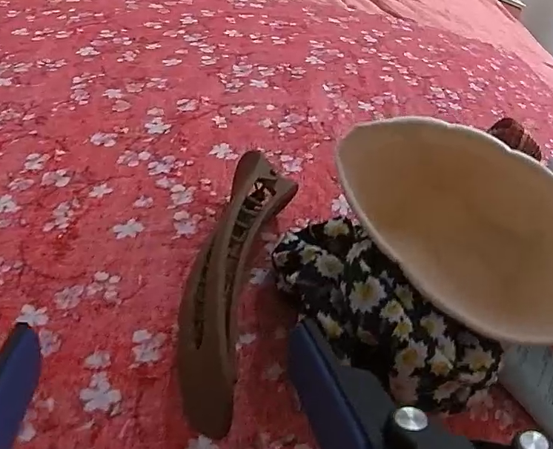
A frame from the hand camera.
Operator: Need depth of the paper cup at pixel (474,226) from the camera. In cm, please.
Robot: 12.6 centimeters
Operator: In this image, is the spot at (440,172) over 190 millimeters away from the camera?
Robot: No
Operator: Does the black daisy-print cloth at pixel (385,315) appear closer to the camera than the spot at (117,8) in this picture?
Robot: Yes
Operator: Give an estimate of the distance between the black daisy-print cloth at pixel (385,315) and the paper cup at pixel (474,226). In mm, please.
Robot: 37 millimeters
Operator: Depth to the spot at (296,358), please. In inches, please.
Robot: 4.5 inches
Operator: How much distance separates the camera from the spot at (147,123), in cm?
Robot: 21.6 centimeters
